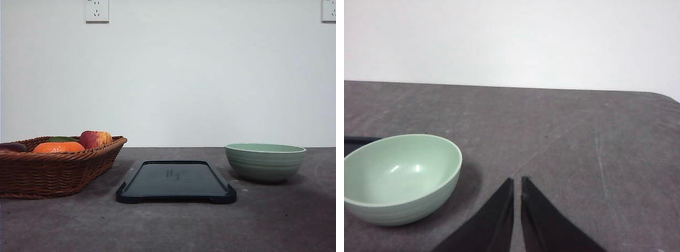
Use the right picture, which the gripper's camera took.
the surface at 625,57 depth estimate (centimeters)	68.8
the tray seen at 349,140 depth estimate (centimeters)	42.3
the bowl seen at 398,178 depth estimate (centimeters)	35.1
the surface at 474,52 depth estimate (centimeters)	69.0
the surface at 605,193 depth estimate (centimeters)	33.7
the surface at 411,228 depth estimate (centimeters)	27.9
